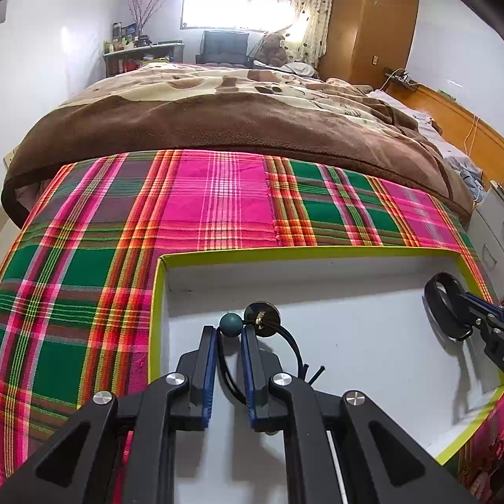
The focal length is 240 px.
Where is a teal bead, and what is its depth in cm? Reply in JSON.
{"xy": [231, 325], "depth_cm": 12.6}
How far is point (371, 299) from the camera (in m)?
0.155
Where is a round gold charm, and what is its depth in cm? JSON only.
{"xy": [263, 315], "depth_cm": 12.9}
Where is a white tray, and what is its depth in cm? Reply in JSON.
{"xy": [370, 341], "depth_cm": 13.5}
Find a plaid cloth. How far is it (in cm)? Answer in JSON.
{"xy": [79, 279], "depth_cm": 14.6}
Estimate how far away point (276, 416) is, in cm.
6.1
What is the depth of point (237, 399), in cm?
11.3
